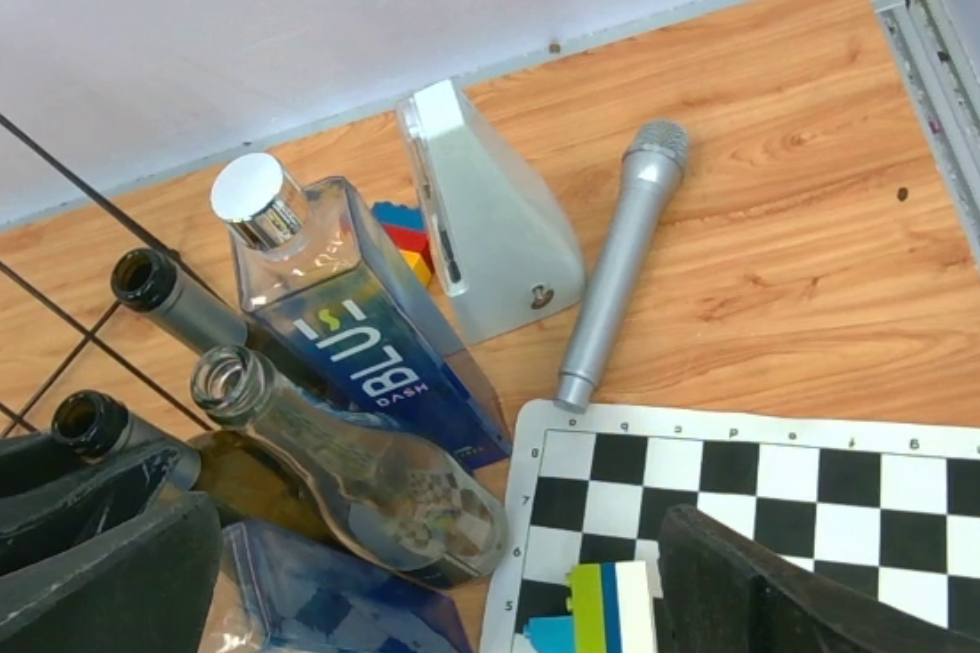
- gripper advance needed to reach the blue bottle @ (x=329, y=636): 5.6cm
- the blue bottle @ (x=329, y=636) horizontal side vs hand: Left
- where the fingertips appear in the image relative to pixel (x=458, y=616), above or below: Above
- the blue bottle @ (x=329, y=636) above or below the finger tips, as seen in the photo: Below
